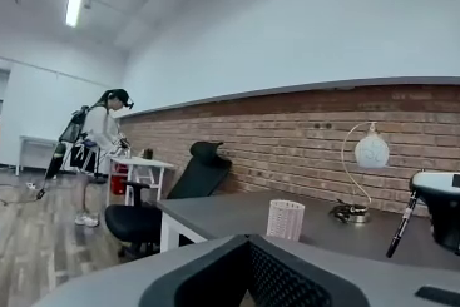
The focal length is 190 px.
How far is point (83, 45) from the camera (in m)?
3.291
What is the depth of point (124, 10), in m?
2.646
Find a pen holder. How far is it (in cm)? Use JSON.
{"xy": [283, 221], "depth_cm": 42.4}
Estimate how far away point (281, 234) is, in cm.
42.3
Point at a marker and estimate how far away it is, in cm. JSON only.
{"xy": [401, 227], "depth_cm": 21.4}
